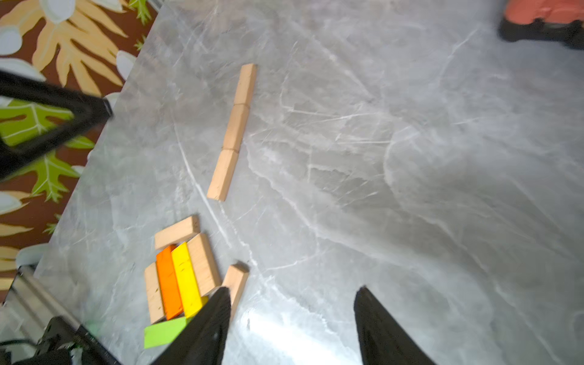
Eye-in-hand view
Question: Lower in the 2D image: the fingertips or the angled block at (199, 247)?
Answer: the fingertips

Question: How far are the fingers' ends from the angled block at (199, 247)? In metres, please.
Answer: 0.240 metres

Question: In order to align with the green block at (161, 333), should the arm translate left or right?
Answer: left

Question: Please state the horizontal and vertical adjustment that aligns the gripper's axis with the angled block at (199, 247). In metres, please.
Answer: 0.132 metres left / 0.122 metres down

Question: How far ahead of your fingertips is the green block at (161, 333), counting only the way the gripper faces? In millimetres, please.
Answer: 98 millimetres

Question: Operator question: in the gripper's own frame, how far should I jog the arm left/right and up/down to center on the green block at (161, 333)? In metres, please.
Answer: 0.177 metres left / 0.208 metres down

